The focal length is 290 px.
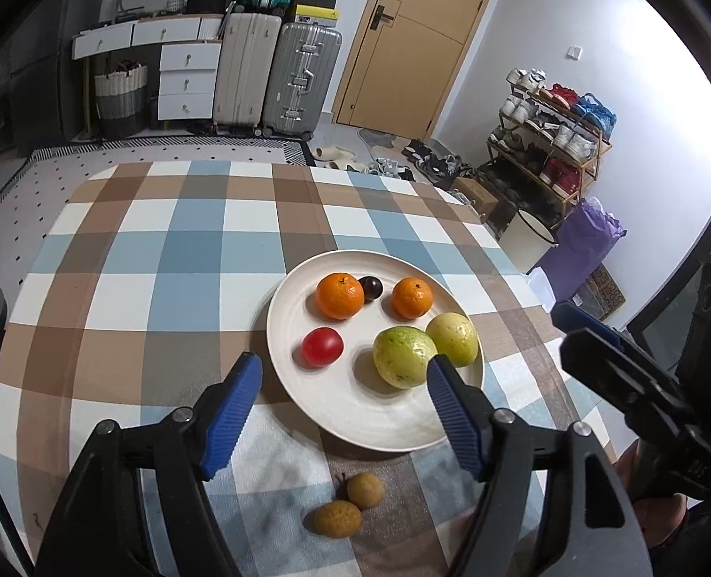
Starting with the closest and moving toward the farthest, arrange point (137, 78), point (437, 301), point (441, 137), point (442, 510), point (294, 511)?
1. point (294, 511)
2. point (442, 510)
3. point (437, 301)
4. point (137, 78)
5. point (441, 137)

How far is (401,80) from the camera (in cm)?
248.8

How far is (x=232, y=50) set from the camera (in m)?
1.28

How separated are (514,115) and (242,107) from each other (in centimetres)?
191.5

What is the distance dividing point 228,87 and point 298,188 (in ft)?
5.69

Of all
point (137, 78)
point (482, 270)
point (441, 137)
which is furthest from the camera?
point (441, 137)

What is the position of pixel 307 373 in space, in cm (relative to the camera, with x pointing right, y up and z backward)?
(-4.6, -8.3, -27.1)

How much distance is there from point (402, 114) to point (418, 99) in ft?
0.87

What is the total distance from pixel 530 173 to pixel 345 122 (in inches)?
79.72

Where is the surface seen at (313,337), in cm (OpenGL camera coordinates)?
(-3.9, -4.6, -26.5)

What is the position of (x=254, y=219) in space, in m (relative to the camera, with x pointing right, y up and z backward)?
(-0.149, 0.102, -0.401)

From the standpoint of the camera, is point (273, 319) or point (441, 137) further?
point (441, 137)

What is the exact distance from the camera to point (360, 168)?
164.3cm

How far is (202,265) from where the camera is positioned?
317mm

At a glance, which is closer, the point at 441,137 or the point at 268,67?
the point at 268,67

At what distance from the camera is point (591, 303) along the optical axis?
4.598ft

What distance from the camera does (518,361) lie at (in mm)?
379

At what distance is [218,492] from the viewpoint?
0.17 metres

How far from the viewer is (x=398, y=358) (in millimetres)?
255

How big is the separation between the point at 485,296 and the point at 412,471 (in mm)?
319

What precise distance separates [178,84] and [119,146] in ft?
1.99

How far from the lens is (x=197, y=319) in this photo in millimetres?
270

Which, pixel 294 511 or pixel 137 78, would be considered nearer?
pixel 294 511
